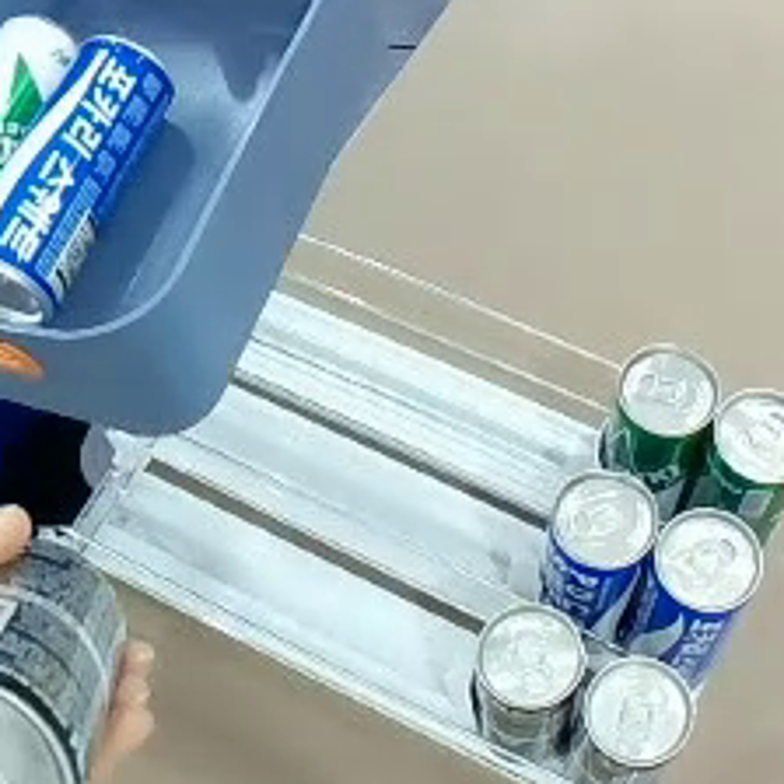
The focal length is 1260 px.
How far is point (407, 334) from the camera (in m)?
0.790
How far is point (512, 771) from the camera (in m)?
0.673
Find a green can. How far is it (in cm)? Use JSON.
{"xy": [22, 71], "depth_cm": 55.4}
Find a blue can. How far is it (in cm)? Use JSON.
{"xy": [22, 250], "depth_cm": 52.3}
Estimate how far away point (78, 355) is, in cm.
47.4
